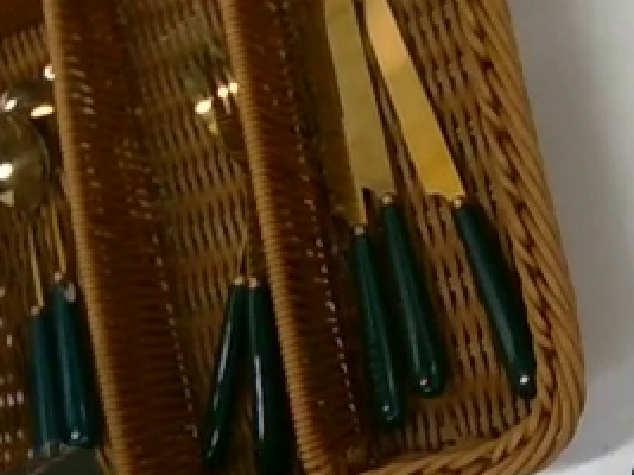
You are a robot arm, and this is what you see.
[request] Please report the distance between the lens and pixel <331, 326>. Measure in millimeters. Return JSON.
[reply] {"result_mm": 384}
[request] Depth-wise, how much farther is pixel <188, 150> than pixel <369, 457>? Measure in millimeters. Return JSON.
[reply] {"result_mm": 69}
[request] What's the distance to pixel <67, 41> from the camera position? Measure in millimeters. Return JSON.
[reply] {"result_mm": 430}
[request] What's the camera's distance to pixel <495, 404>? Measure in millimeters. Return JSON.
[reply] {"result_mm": 366}
